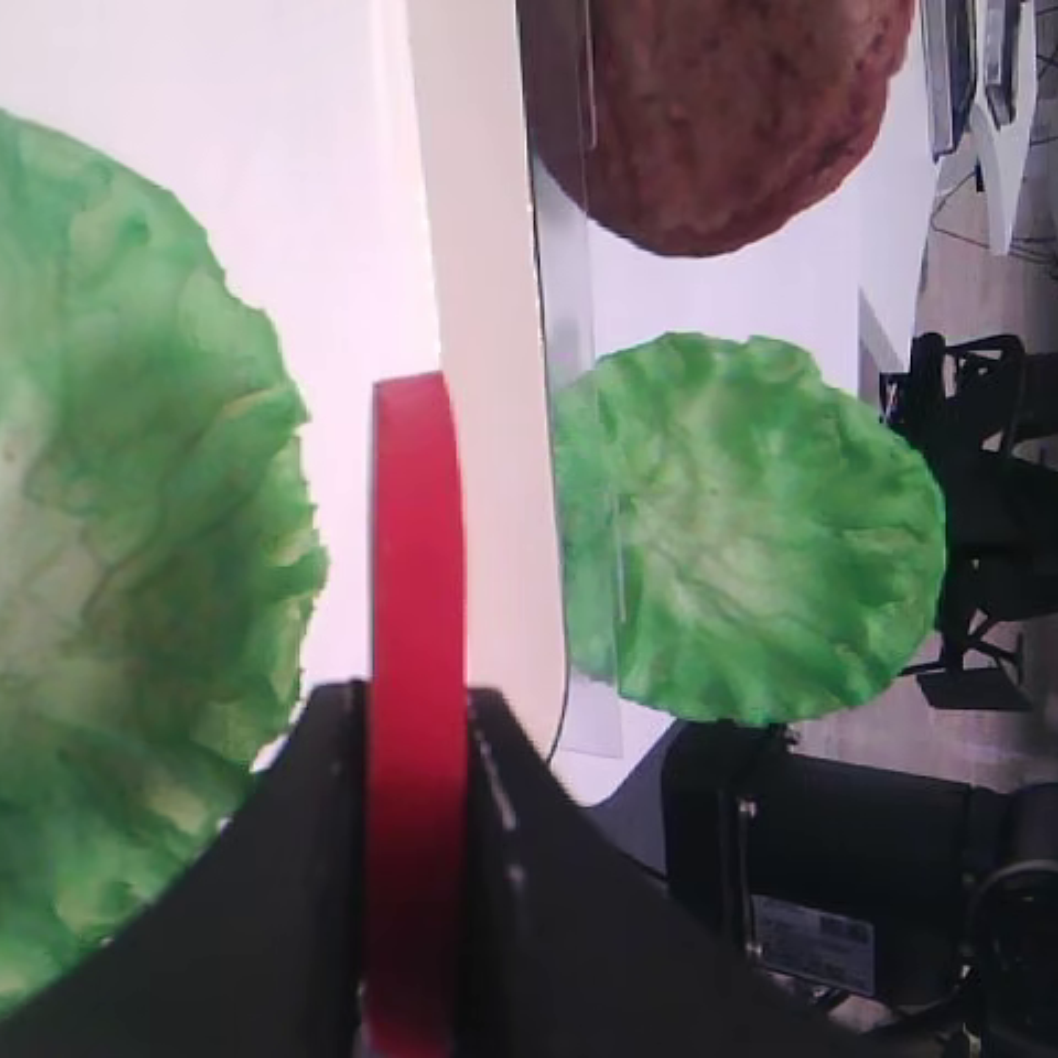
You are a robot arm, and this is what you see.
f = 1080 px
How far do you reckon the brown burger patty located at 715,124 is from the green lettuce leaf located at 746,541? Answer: About 4.6in.
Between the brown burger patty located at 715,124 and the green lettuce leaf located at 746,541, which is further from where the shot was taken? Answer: The green lettuce leaf, it's more distant.
